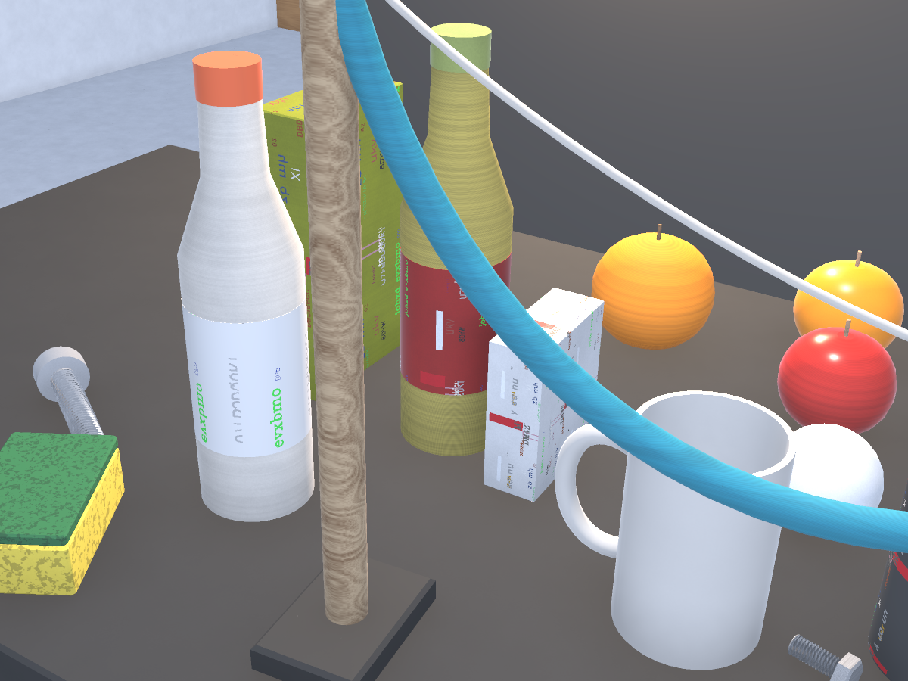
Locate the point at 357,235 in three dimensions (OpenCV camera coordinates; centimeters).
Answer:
(-3.5, -3.8, 42.5)

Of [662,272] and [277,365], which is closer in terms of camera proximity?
[277,365]

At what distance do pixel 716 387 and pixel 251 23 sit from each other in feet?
15.787

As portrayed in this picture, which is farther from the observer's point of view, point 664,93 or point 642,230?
point 642,230

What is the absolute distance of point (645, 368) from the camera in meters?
0.744

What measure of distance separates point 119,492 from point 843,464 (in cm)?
36.7

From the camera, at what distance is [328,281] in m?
0.428

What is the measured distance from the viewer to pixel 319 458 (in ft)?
1.547

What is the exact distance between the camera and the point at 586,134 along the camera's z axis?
118.8 centimetres

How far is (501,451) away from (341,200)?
0.234 meters

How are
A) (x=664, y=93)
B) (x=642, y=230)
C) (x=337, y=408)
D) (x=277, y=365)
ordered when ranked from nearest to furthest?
(x=337, y=408) < (x=277, y=365) < (x=664, y=93) < (x=642, y=230)

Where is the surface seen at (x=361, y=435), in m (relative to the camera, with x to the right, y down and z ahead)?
(-0.037, 0.038, 0.466)

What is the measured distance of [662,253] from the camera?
0.729 metres

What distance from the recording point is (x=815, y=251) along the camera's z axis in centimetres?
110.9

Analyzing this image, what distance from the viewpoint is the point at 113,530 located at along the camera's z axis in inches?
23.05

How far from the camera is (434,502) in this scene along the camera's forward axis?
0.612m

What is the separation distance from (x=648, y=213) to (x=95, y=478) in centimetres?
75.3

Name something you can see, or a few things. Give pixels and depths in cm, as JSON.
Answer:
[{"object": "bottle", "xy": [244, 307], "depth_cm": 53.6}]
